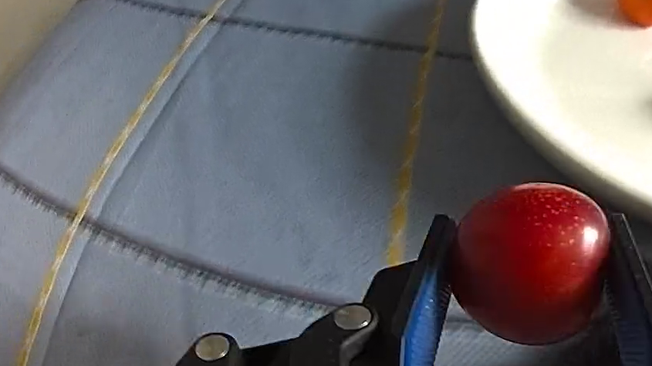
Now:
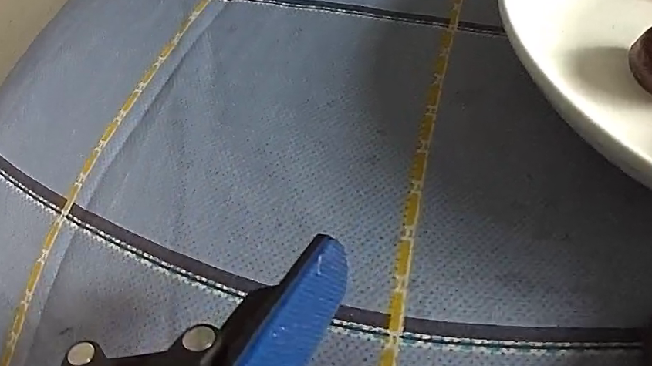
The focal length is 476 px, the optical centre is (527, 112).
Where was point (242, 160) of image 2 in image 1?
[245, 174]
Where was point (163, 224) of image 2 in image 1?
[174, 230]
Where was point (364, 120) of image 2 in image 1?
[354, 139]
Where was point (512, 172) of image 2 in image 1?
[485, 183]
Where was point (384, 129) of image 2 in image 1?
[372, 147]
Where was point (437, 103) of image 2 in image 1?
[417, 124]
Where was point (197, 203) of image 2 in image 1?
[206, 212]
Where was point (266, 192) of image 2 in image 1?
[269, 202]
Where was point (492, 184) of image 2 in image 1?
[468, 194]
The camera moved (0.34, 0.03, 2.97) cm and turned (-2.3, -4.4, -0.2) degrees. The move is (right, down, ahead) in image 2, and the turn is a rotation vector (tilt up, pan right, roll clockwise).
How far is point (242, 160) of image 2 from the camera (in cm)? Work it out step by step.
In image 1: (245, 174)
Lens distortion: too large to triangulate
Estimated depth ≈ 17.2 cm
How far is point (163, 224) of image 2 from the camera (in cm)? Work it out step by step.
In image 1: (174, 230)
Lens distortion: too large to triangulate
Estimated depth ≈ 14.3 cm
